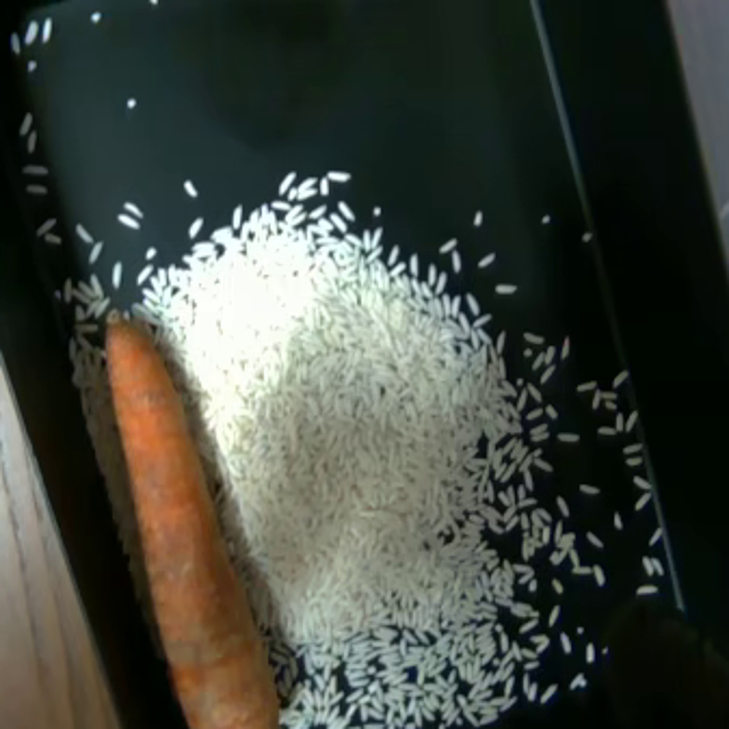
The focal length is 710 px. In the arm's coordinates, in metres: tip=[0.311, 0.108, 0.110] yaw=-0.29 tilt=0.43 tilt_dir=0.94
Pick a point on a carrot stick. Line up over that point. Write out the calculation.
Carrot stick: pixel (221, 678)
Where the gripper would land: (213, 493)
Gap right in the image ~ 0.001 m
Gap up in the image ~ -0.047 m
Image right, in the arm's axes = (cos(yaw), sin(yaw)) = (cos(-0.29), sin(-0.29)) = (0.958, -0.286)
Image up, in the arm's axes = (-sin(yaw), cos(yaw)) = (0.286, 0.958)
Move = gap right * image right + gap up * image up = 0.001 * (0.958, -0.286) + (-0.047) * (0.286, 0.958) = (-0.012, -0.045) m
Goal = tip + move = (0.311, 0.108) + (-0.012, -0.045) = (0.299, 0.063) m
Distance to move = sqrt((-0.012)**2 + (-0.045)**2) = 0.047 m
Lined up to begin with (within 0.02 m)? 0.047 >= 0.02, so no
